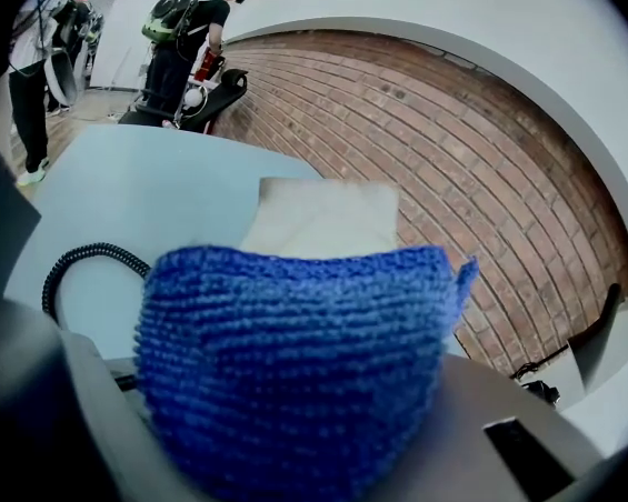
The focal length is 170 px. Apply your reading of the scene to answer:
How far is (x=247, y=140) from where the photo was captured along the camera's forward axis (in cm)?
108.6

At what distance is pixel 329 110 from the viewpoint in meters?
0.61

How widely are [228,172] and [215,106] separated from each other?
104.3 cm

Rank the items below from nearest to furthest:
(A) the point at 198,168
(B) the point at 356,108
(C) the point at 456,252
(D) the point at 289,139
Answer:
(A) the point at 198,168, (C) the point at 456,252, (B) the point at 356,108, (D) the point at 289,139

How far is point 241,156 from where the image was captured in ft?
1.41

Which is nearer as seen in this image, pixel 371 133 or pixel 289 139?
pixel 371 133

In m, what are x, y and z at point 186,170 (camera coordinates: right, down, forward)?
(-0.258, -0.157, 0.269)

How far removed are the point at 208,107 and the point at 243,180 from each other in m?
1.13

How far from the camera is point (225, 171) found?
1.110 ft

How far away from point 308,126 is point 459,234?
31.19 inches

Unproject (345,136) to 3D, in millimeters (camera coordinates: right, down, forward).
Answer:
(124, -466, 587)

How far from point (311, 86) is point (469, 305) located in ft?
3.83

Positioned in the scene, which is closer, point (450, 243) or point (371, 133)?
point (450, 243)

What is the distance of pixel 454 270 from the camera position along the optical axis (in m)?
0.42

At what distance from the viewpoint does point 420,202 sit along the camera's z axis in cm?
45.5

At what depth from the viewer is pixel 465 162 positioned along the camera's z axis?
0.34 m

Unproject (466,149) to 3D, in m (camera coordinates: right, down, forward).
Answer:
(0.442, -0.289, 0.331)

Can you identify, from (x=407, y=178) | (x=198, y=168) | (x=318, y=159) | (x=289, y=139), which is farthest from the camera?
(x=289, y=139)

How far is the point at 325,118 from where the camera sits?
2.077 ft

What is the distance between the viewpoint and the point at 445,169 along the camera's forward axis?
38.7 cm

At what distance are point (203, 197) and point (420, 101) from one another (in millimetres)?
687

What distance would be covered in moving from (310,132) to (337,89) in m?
0.24

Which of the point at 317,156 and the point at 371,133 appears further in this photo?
the point at 317,156
